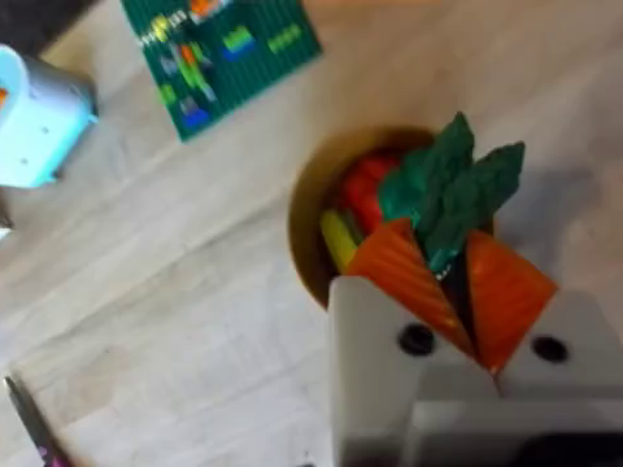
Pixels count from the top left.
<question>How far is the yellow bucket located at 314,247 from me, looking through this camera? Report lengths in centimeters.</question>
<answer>Looks like 37.4 cm.</answer>
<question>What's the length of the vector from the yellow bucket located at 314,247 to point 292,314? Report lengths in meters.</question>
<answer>Close to 0.088 m.</answer>
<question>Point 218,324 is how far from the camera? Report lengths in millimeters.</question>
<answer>Close to 459 mm.</answer>
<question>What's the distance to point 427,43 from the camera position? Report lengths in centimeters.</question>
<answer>Roughly 39.3 cm.</answer>
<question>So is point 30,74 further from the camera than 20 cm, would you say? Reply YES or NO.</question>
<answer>YES</answer>
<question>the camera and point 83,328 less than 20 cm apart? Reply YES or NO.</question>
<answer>NO</answer>
